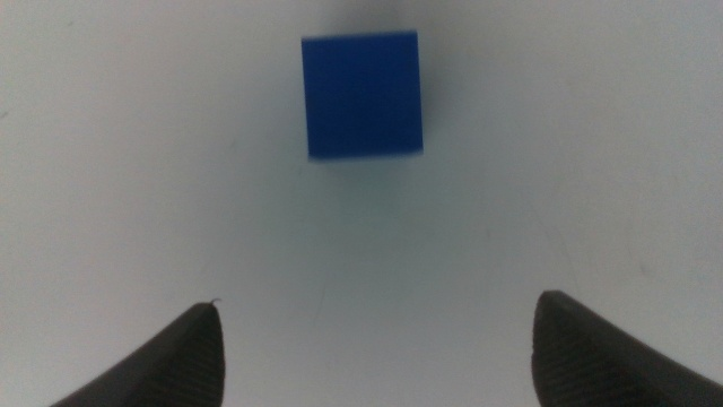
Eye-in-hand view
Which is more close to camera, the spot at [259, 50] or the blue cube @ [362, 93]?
Closer: the blue cube @ [362, 93]
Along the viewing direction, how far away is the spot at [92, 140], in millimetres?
The spot at [92, 140] sits about 270mm away.
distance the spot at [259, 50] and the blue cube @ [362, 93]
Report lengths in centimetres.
My estimate is 8.1cm.
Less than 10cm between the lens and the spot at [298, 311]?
no
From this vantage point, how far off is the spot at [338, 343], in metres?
Roughly 0.279m from the viewpoint.
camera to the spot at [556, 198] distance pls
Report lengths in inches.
I'd estimate 10.6in.
